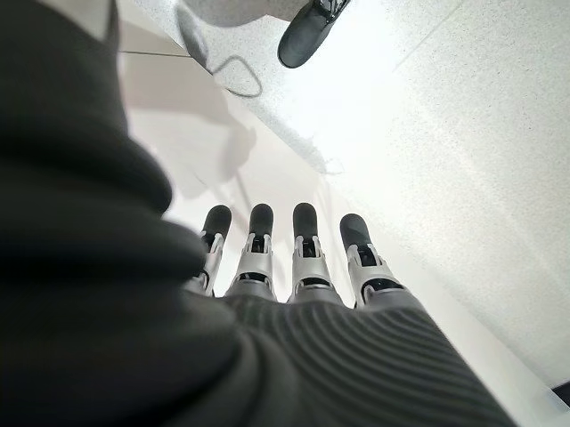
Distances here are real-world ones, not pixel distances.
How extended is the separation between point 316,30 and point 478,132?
0.373m

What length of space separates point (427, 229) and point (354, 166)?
0.773 feet

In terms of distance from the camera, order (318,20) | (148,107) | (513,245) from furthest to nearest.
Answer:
(513,245) > (318,20) > (148,107)

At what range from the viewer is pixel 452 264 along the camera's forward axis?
696 mm

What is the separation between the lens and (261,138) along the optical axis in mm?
454

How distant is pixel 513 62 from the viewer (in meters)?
0.506

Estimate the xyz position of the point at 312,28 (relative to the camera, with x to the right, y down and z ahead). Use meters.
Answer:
(0.075, -0.270, 0.460)

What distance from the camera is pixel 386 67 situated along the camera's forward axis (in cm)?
51.7

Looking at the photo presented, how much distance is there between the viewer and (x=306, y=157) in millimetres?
597

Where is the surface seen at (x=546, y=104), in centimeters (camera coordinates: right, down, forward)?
(51.7, -16.9, 53.1)

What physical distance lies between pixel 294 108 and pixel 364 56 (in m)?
0.149

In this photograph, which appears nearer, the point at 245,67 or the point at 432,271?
the point at 245,67

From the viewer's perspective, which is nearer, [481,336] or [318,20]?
[318,20]

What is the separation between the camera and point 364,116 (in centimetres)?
55.3

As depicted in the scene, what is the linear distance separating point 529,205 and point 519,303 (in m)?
0.291

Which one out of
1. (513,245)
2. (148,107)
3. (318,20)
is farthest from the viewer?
(513,245)

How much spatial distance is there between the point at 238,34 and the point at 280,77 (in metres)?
0.101

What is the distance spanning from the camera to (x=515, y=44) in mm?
495

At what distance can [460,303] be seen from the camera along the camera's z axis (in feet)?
2.407

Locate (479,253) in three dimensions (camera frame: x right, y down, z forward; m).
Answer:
(0.502, 0.136, 0.675)

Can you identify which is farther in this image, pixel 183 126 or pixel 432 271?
pixel 432 271

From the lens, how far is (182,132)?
1.017 ft

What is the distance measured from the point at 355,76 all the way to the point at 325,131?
0.110 metres
